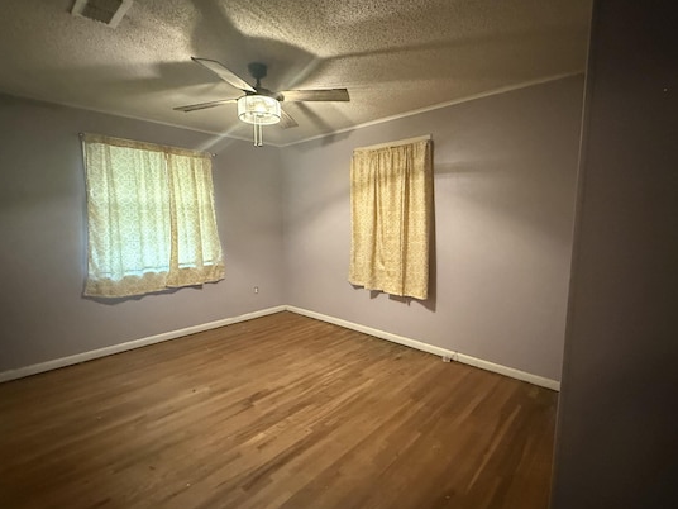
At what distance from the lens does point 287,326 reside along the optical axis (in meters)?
4.05

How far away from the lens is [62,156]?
2.92 m

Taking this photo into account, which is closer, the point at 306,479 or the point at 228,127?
the point at 306,479

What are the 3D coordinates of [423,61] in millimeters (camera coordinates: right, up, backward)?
(597, 1351, -2132)

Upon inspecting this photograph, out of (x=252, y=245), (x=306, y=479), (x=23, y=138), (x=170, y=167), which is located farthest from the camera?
(x=252, y=245)

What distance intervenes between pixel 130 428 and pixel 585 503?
2.48 m

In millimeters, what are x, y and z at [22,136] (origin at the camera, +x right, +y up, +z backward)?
(-2728, 1015, -2731)

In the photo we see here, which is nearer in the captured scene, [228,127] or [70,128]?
[70,128]

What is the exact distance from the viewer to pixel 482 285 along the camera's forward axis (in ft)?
9.04

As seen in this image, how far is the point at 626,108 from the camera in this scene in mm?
597

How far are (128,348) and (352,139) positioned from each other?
3.45m

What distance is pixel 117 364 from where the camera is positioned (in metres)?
3.02

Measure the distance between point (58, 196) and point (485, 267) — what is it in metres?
4.01

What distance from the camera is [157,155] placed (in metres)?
3.42

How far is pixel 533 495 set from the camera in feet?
4.78

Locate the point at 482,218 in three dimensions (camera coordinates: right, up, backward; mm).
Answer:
(1324, 326, -2727)

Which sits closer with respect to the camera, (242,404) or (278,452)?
(278,452)

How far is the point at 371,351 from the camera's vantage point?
3.22 m

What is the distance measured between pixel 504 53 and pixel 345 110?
4.94 ft

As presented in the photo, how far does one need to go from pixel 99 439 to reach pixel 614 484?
102 inches

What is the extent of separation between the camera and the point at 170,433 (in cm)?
199

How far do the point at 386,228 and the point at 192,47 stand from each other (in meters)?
2.25

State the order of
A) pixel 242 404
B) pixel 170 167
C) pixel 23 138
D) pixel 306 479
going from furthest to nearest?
pixel 170 167 > pixel 23 138 > pixel 242 404 > pixel 306 479
